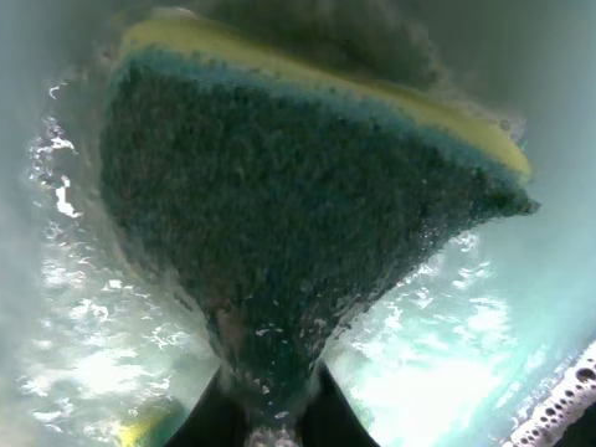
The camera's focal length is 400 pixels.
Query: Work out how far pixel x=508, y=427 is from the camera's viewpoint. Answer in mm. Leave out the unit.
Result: 122
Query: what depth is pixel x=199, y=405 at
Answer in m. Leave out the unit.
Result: 0.064
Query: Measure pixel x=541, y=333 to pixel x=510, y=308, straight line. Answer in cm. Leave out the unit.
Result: 1.4
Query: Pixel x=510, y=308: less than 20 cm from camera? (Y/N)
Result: Y.
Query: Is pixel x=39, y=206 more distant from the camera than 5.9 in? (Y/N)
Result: N.
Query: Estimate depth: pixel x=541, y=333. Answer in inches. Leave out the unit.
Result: 4.2
